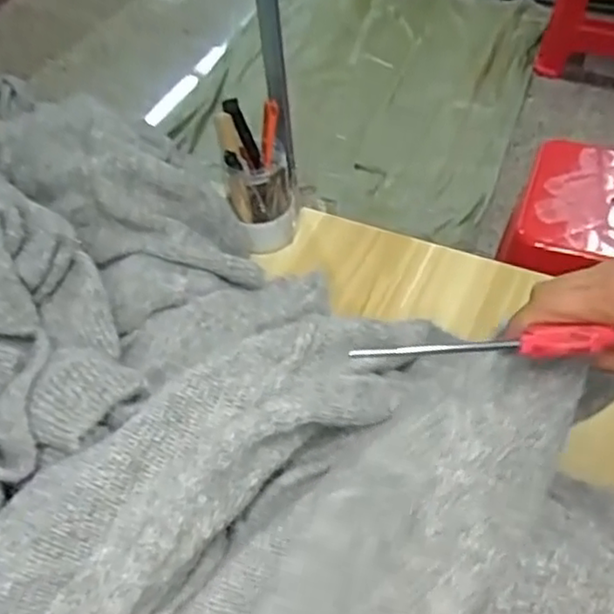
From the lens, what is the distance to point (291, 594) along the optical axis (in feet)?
1.134

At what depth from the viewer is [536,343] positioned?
0.399 m

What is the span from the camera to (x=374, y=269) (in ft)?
2.589

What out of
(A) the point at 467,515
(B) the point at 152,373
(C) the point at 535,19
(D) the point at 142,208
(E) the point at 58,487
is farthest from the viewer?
(C) the point at 535,19

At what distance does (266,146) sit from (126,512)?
431mm

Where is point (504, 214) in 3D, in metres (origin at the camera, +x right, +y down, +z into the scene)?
(0.522, -0.245, 1.803)

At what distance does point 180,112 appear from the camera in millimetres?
2312

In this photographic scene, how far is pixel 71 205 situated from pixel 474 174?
1319 millimetres

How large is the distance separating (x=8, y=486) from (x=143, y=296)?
22.0 centimetres

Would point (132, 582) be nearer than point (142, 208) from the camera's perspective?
Yes

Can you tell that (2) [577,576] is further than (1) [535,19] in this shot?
No

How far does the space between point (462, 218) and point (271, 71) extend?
1.096m

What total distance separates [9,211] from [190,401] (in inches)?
10.57

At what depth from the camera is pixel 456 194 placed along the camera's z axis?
1.745 metres

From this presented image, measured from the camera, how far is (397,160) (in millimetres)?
1879

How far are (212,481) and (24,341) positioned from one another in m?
0.254

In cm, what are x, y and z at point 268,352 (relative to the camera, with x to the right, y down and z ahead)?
(-3.4, 4.0, 58.7)

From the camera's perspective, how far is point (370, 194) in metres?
1.911

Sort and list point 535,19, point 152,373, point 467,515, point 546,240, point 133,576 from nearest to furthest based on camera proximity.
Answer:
point 467,515 < point 133,576 < point 152,373 < point 546,240 < point 535,19

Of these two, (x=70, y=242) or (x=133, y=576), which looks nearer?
(x=133, y=576)

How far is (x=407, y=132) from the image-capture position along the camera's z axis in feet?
6.095

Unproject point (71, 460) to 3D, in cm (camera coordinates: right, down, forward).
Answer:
(-18.1, 11.8, 51.7)

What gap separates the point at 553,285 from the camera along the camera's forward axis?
43.7 cm
